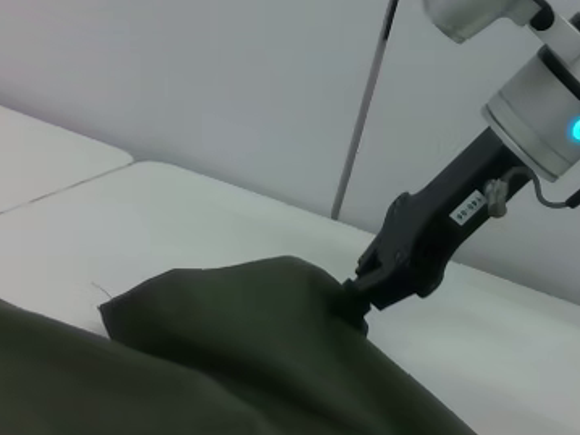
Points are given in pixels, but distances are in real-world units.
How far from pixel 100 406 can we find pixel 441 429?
0.537ft

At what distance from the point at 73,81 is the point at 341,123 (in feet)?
0.820

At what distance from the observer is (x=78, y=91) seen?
0.886 metres

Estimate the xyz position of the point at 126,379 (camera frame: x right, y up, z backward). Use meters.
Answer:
(-0.078, -0.078, -0.478)

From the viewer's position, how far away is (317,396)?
0.495m

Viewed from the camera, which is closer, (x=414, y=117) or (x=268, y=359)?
(x=268, y=359)

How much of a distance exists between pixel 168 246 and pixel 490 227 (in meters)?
0.278

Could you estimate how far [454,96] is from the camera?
792 mm

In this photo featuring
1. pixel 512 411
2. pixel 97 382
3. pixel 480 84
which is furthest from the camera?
pixel 480 84

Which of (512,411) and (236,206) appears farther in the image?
(236,206)

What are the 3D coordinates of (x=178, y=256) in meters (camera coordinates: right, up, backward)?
(-0.076, -0.027, -0.676)

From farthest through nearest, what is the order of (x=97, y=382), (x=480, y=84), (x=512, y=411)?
(x=480, y=84) > (x=512, y=411) > (x=97, y=382)

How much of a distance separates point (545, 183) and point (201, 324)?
385mm

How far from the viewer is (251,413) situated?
47.2cm

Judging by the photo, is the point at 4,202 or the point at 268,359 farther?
the point at 4,202

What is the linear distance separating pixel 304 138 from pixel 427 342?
0.254 meters

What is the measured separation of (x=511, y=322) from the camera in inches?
28.31

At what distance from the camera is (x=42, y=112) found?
90.1cm

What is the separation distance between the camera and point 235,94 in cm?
84.4

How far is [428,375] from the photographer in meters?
0.598

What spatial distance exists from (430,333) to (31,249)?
266mm

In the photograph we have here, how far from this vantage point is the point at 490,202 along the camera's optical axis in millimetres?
514

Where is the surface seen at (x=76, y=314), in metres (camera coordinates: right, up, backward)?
(-0.120, -0.055, -0.560)
